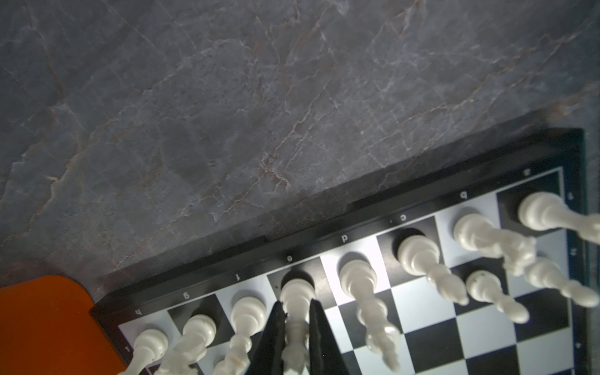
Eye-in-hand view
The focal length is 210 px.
Euclidean distance to the board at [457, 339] from fingertips ... 10.7cm.
